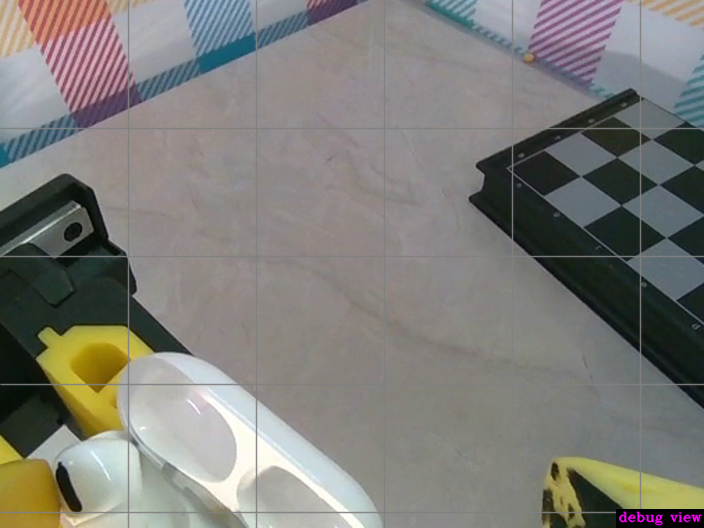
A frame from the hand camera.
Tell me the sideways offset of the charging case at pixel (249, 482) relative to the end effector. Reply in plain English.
About 0.9 centimeters left, I think.

